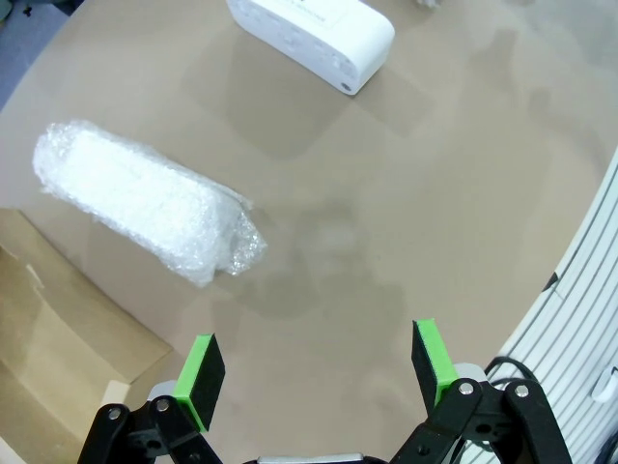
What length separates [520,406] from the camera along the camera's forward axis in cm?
7.9

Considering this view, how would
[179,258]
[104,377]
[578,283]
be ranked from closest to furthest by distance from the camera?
[179,258] → [104,377] → [578,283]

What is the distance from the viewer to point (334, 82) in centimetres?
27.5

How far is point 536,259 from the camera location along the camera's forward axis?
11.25 inches

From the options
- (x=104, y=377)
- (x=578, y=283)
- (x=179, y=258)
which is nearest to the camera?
(x=179, y=258)

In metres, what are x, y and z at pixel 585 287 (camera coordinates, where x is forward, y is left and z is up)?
(0.417, -0.418, -0.076)

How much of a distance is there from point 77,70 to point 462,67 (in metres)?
0.397

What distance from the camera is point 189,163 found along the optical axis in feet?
0.944

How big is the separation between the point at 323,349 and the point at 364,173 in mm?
151

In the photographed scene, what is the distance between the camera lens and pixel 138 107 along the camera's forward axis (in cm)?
28.8

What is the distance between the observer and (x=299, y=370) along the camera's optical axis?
287mm

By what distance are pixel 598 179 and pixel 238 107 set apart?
375mm

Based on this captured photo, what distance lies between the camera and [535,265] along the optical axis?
0.286 meters

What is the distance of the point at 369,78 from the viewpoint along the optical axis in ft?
0.887

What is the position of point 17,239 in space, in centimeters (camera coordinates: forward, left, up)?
(23.7, 26.5, -0.1)

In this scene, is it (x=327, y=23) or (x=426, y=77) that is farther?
(x=426, y=77)

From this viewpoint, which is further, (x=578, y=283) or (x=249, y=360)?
(x=578, y=283)

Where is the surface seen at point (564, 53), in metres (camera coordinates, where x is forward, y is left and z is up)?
(0.285, -0.287, 0.209)

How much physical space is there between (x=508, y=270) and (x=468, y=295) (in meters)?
0.046

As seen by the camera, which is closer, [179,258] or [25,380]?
[179,258]

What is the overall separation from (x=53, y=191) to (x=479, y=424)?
0.286 m

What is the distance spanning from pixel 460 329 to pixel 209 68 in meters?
0.327

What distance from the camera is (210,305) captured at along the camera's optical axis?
0.287 metres
